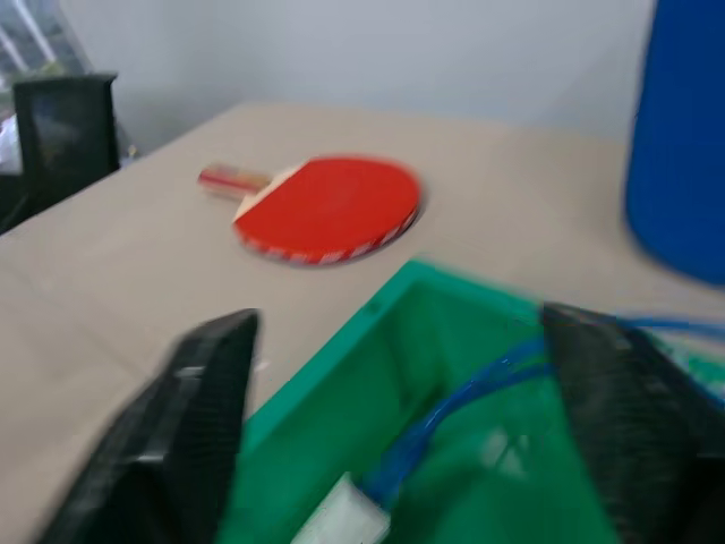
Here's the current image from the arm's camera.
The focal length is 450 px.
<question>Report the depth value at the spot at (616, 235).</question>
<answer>28.3 centimeters</answer>
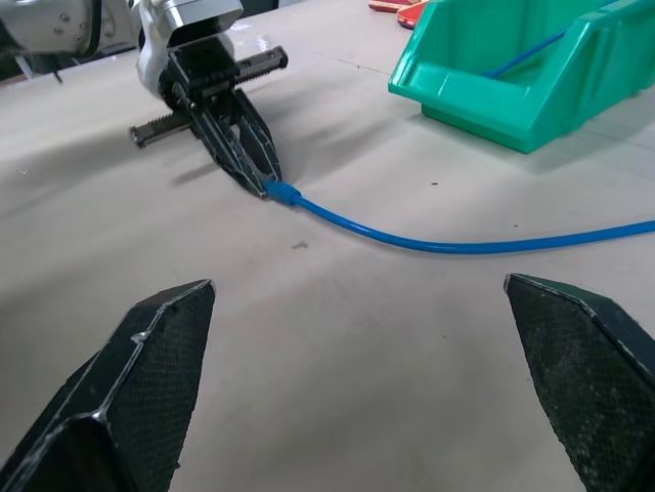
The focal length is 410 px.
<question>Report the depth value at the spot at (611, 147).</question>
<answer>22.1 centimeters</answer>
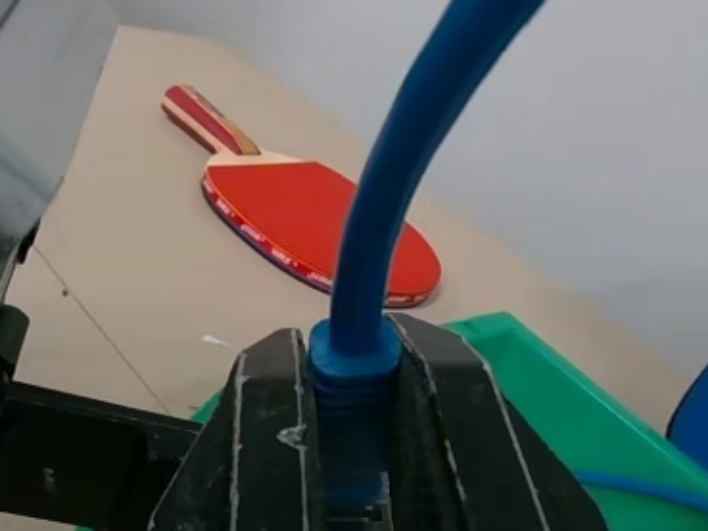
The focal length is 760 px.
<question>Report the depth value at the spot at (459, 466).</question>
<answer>6.7 centimeters</answer>
